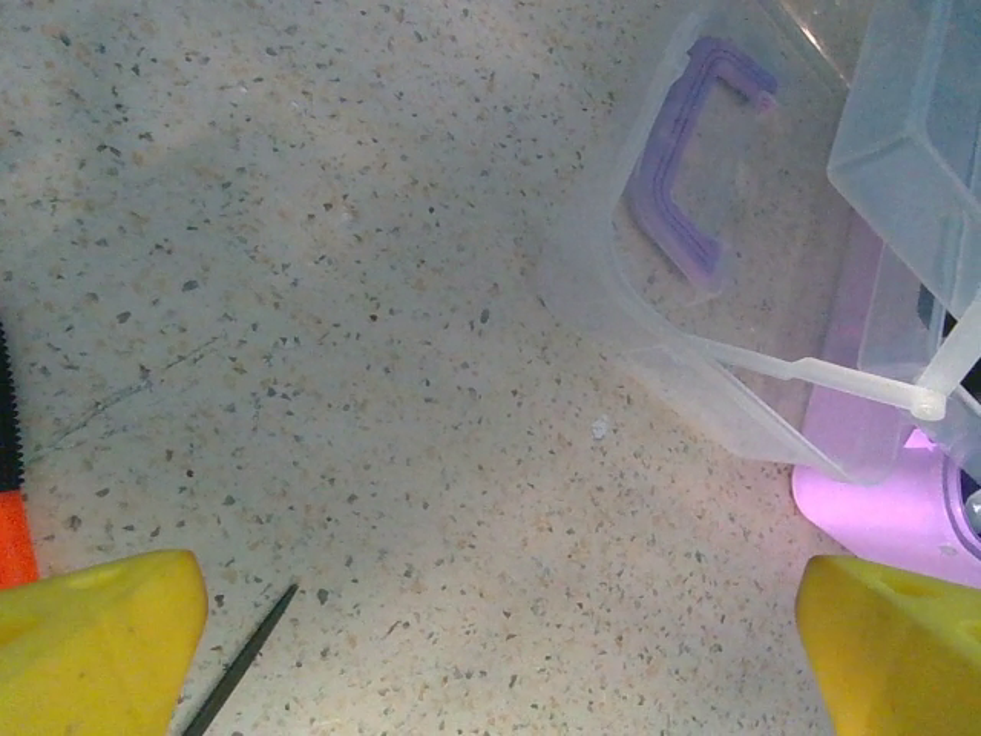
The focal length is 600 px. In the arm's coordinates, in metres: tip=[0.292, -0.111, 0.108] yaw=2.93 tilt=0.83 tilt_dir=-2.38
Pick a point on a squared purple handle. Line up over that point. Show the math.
Squared purple handle: pixel (655, 169)
Spot straight below the gripper: (325, 534)
Gap right in the picture ≈ 0.133 m
Gap up in the picture ≈ 0.151 m
Picture right, in the arm's axes = (cos(yaw), sin(yaw)) = (cos(2.93), sin(2.93)) = (-0.978, 0.210)
Picture up, in the arm's axes = (-sin(yaw), cos(yaw)) = (-0.210, -0.978)
Move = gap right * picture right + gap up * picture up = 0.133 * (-0.978, 0.210) + 0.151 * (-0.210, -0.978) = (-0.162, -0.120) m
New position = tip + move = (0.292, -0.111) + (-0.162, -0.120) = (0.130, -0.231) m
Distance to move = sqrt((-0.162)^2 + (-0.120)^2) = 0.202 m
Lined up already (within 0.02 m)? 0.202 >= 0.02, so no
